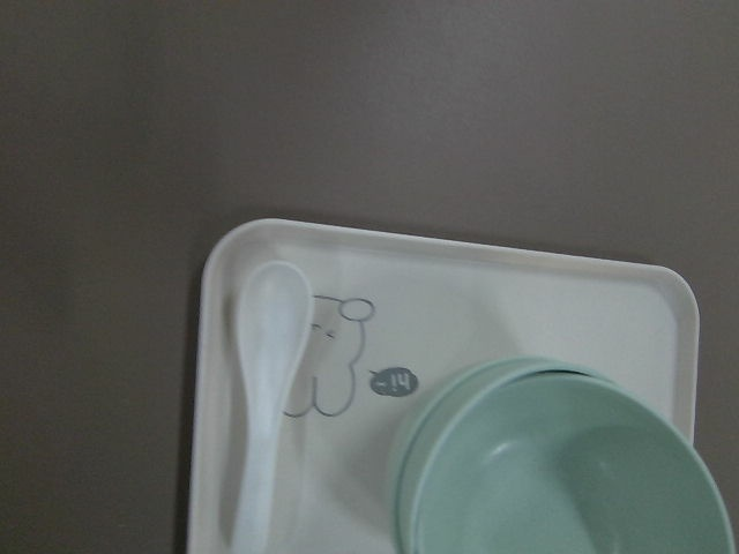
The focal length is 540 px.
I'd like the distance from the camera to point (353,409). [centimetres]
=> ~29.2 cm
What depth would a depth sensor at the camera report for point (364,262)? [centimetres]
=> ~29.4 cm
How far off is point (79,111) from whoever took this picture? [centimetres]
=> ~25.4 cm
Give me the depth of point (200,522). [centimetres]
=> ~26.6 cm
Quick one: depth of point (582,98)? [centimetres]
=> ~34.0 cm
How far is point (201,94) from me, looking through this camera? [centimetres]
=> ~27.0 cm
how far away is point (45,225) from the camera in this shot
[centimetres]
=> ~24.9 cm
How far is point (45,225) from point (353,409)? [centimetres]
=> ~17.7 cm
